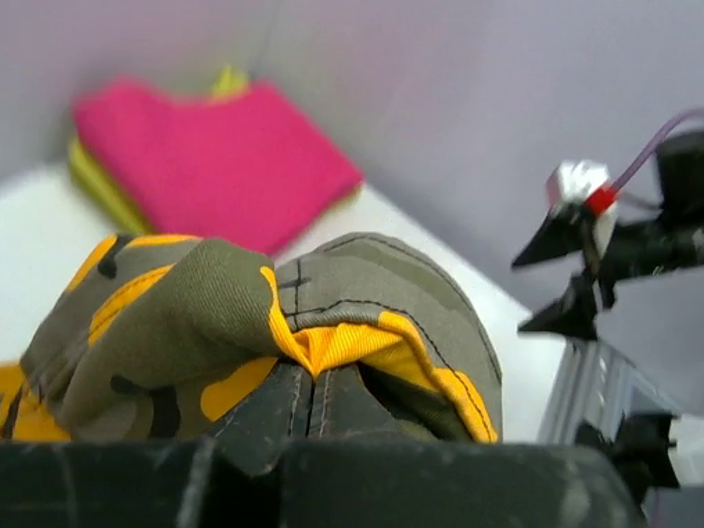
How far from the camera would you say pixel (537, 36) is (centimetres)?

74 centimetres

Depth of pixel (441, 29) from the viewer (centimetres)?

79 centimetres

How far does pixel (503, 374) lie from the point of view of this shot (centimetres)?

76 centimetres

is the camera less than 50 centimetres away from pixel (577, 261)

No

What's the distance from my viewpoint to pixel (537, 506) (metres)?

0.03 metres

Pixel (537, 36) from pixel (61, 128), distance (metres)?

0.61 metres

